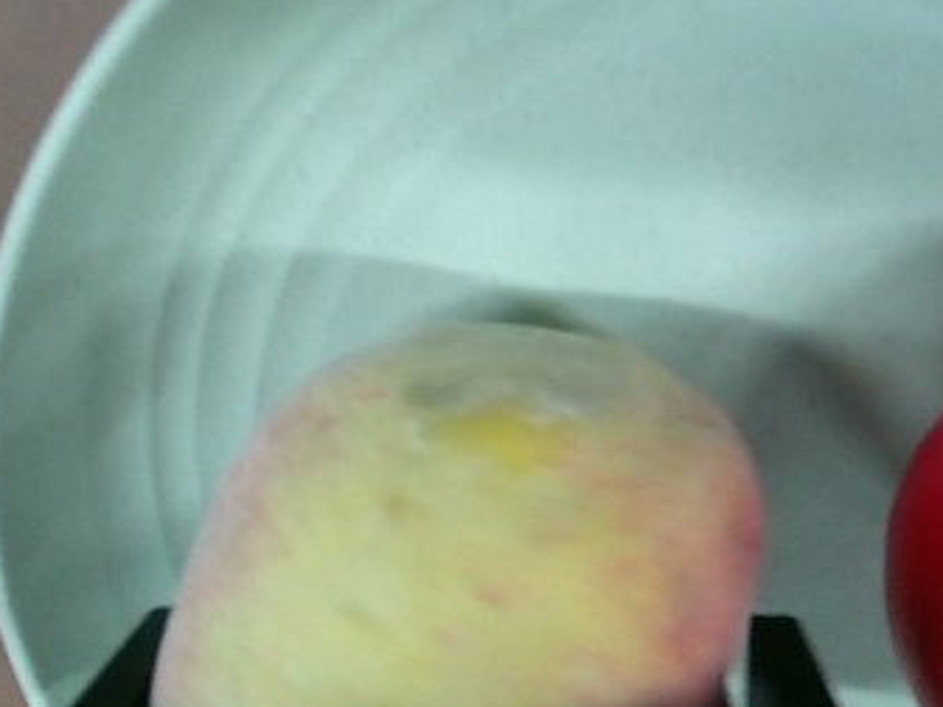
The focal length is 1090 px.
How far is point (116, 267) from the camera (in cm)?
15.4
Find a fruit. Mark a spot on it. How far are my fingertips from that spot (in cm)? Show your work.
Where the fingertips would meet: pixel (482, 652), depth ≈ 16.4 cm
Fruit: pixel (464, 610), depth ≈ 11.0 cm
Forward = object depth - fingertip depth = 11.0 - 16.4 = -5.4 cm
Right of the fingertips ≈ 0.2 cm
Down from the fingertips ≈ -2.4 cm
Total distance = √(forward² + right² + down²) = √((-5.4)² + 0.2² + (-2.4)²) = 5.9 cm
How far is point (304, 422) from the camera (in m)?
0.13
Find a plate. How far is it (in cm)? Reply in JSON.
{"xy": [823, 26], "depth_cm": 14.7}
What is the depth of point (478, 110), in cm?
15.2
